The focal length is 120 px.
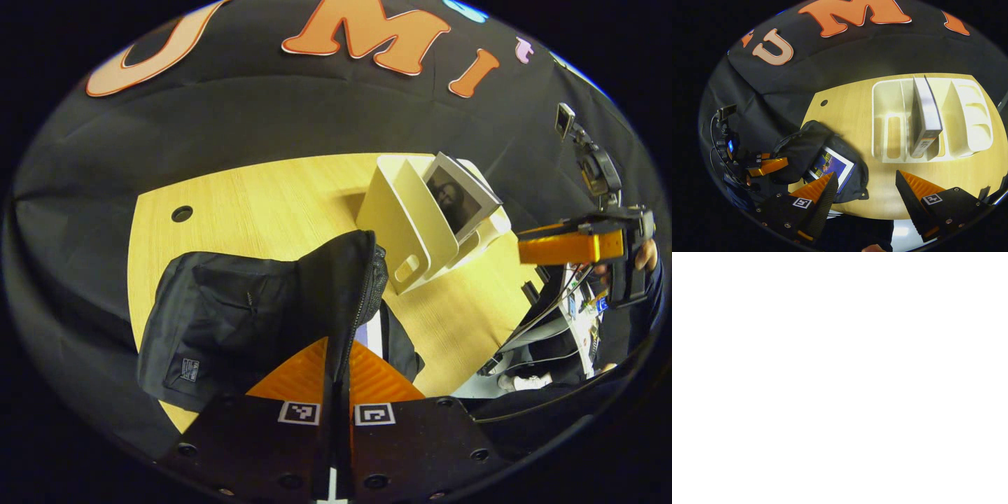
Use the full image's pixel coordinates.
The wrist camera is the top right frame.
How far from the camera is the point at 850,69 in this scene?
0.533m

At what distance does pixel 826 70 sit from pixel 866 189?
2.209 feet

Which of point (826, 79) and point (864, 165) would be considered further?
point (826, 79)

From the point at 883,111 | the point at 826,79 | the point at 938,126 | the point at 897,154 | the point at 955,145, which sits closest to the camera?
the point at 938,126

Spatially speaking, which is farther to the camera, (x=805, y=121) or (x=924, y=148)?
(x=805, y=121)

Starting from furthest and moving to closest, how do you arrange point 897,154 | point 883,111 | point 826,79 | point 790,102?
point 790,102
point 826,79
point 883,111
point 897,154

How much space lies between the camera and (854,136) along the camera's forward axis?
0.467 metres

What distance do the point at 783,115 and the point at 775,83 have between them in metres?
0.370

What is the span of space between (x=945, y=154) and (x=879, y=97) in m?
0.321

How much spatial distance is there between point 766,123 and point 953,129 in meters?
1.173

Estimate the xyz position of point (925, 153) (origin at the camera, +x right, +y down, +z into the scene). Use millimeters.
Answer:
(275, 102, 276)

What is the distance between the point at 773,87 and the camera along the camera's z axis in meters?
0.739

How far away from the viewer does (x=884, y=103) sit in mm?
375

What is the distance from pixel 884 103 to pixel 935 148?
0.244 metres

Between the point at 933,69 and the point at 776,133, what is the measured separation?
128.5 cm

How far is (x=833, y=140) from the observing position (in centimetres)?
45.4

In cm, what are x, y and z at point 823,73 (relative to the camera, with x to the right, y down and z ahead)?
(-11.4, -34.7, 59.4)

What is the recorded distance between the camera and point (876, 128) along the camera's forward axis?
30.4 centimetres

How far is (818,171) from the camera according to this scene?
1.431 feet

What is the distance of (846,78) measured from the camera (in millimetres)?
615

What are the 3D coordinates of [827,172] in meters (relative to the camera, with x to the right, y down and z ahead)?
(-0.056, 0.203, 0.407)

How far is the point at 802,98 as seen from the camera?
2.929ft

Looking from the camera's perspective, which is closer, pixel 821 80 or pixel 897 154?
pixel 897 154
